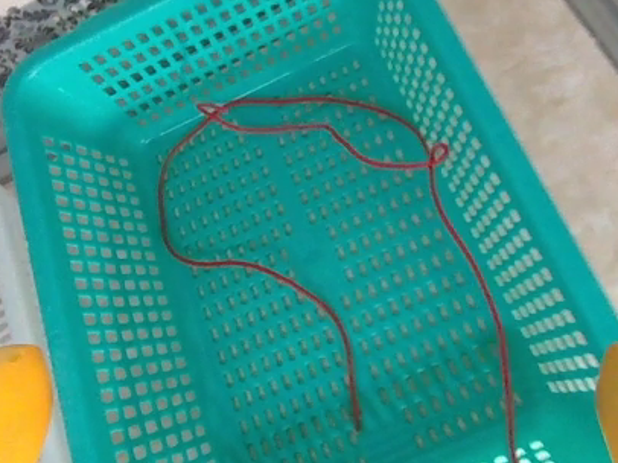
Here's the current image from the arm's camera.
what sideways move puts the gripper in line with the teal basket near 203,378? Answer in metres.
From here, 0.075 metres left.

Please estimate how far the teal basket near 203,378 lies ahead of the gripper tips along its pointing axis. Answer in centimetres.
21.4 centimetres more.

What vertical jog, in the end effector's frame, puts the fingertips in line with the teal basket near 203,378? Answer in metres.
It's 0.228 metres down.

